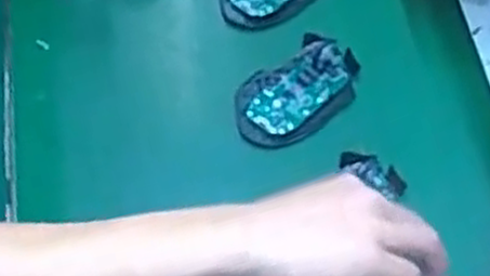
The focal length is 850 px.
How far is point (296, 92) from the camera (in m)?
0.69
